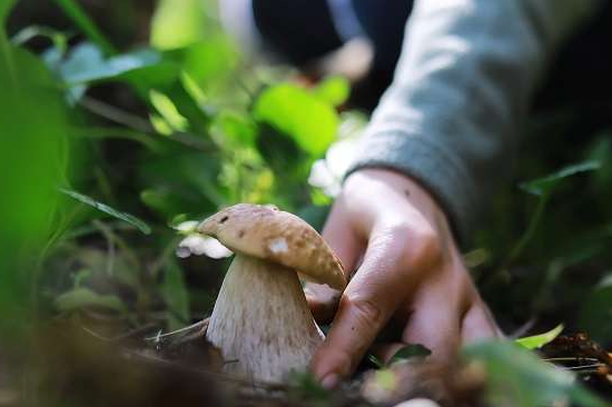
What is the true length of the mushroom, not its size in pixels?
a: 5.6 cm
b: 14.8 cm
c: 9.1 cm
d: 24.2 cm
c
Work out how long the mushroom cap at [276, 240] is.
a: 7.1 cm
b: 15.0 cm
a
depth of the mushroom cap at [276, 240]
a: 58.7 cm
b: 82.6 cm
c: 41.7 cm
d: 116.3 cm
a
